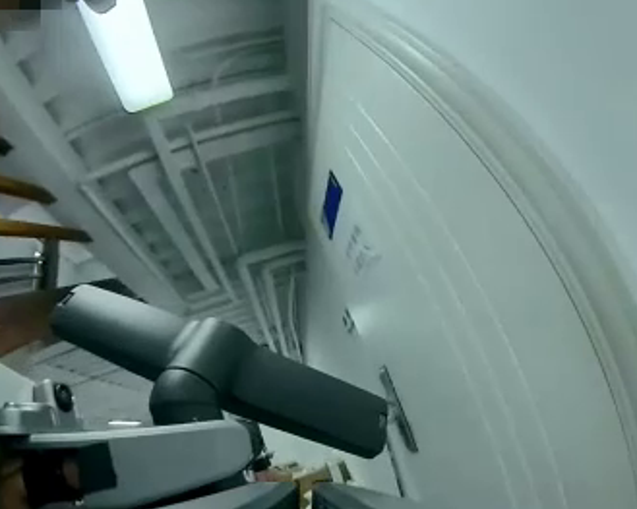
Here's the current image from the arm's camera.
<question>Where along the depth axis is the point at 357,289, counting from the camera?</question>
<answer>The depth is 1.183 m.</answer>
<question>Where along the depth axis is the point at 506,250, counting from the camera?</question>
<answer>The depth is 0.460 m.</answer>
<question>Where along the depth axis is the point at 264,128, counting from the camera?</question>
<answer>The depth is 1.481 m.</answer>
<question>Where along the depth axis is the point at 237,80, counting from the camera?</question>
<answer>The depth is 1.436 m.</answer>
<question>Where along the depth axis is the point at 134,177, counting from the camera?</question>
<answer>The depth is 1.359 m.</answer>
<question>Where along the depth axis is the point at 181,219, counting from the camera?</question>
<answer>The depth is 1.742 m.</answer>
